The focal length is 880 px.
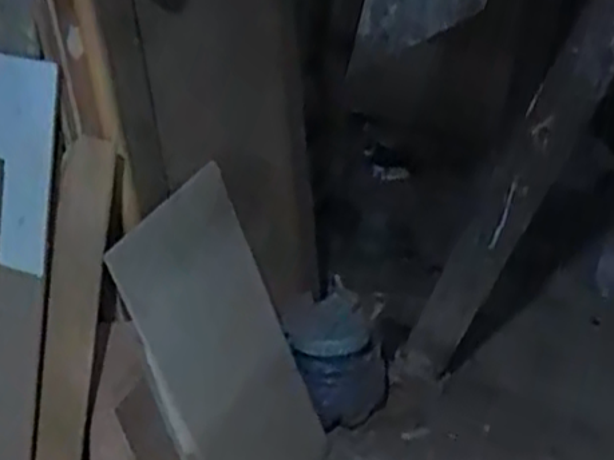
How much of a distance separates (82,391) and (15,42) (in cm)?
57.4

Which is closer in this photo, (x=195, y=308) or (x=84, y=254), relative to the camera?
(x=84, y=254)

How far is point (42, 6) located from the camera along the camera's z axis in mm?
1253

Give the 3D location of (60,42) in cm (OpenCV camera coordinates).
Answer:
(-35.9, -27.5, 126.7)

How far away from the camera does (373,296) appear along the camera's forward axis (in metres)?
2.28

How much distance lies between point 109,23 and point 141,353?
0.52m

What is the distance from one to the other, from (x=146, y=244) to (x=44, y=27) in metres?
0.58

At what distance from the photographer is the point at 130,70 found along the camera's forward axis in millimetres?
1327

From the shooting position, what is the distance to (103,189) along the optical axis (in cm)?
133.9

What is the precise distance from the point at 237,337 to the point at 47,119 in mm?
657

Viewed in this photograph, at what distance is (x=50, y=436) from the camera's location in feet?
4.80

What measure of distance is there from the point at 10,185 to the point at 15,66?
0.18 meters

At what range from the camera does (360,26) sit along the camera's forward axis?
222.5cm

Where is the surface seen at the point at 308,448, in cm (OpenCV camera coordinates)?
(0.3, 46.1, 185.1)

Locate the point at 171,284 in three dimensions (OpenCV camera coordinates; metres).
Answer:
(-0.275, 0.110, 1.774)

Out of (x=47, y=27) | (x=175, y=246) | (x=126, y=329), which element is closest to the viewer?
(x=47, y=27)

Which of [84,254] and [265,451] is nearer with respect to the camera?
[84,254]

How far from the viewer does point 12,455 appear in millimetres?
1424

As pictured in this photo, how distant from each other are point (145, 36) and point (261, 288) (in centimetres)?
52.9

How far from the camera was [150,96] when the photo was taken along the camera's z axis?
143.0 centimetres

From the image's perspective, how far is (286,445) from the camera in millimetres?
1848

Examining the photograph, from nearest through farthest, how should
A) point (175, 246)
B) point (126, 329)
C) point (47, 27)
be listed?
point (47, 27)
point (126, 329)
point (175, 246)

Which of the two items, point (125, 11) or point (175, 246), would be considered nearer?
point (125, 11)
